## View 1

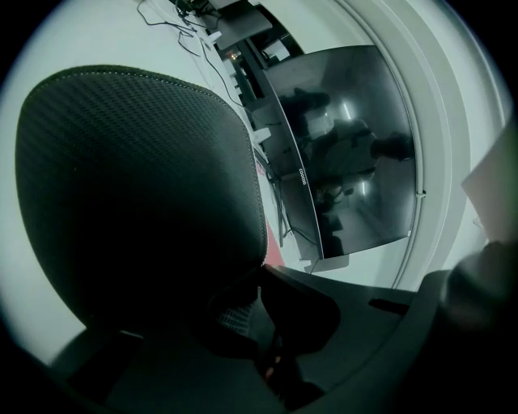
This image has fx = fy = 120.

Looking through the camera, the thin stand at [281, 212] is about 38.3 centimetres away.
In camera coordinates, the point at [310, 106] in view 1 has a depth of 24.1 centimetres.
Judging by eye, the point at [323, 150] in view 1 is 27.6 centimetres from the camera.
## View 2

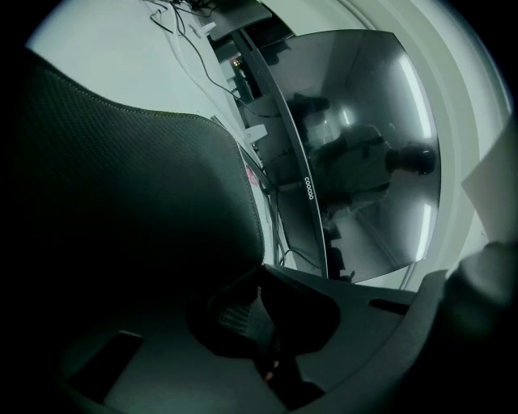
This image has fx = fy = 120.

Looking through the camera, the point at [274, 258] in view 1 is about 26.5 centimetres away.
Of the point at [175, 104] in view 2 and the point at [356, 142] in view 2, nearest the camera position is the point at [175, 104] in view 2.
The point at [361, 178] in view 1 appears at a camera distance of 27.3 centimetres.
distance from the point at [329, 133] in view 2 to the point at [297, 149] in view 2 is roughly 6.5 centimetres
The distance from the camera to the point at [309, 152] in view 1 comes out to 28.9 centimetres.
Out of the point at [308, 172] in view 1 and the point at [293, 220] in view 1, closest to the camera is the point at [308, 172] in view 1.
